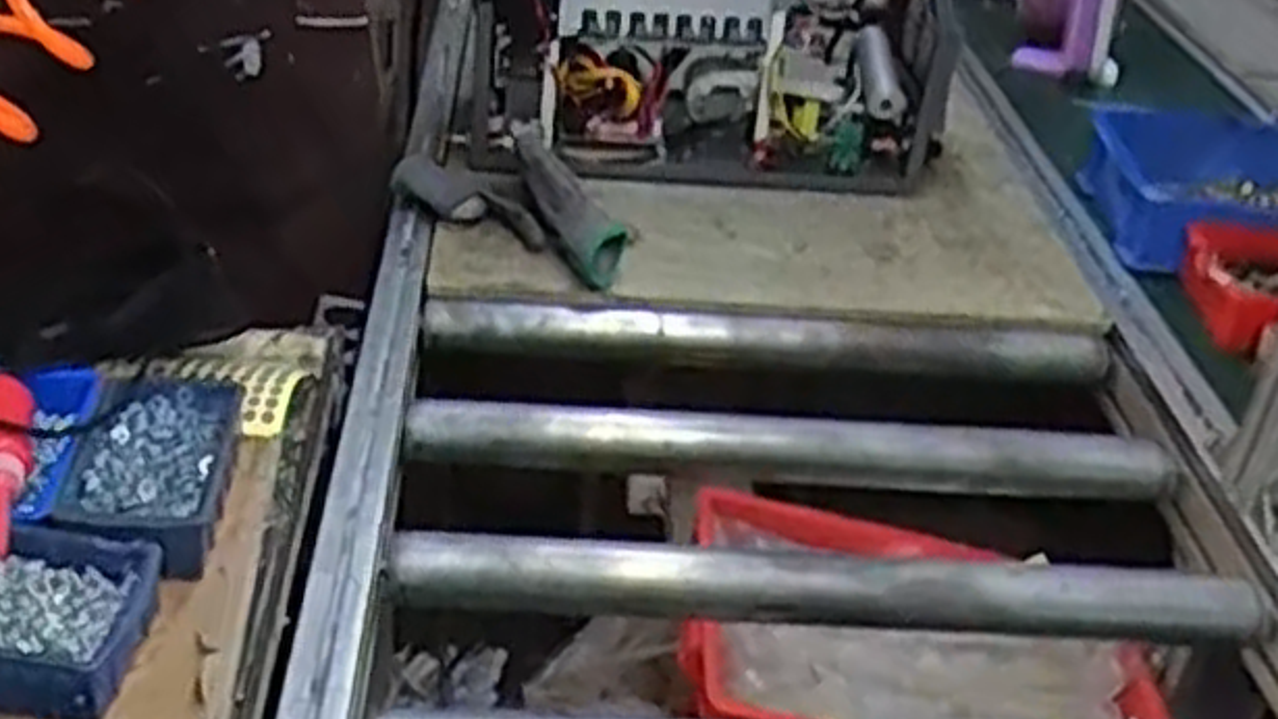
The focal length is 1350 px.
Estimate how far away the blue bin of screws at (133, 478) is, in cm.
87.3
